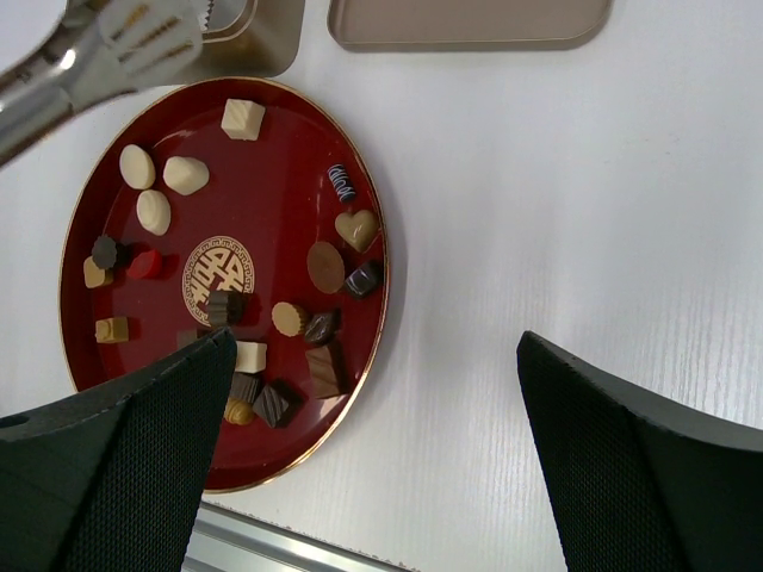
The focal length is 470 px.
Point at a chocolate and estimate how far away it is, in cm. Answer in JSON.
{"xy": [323, 266], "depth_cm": 30.5}
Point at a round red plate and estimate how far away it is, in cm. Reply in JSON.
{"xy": [274, 179], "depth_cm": 34.5}
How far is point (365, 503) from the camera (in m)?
0.303
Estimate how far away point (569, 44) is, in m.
0.275
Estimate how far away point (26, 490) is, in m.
0.063
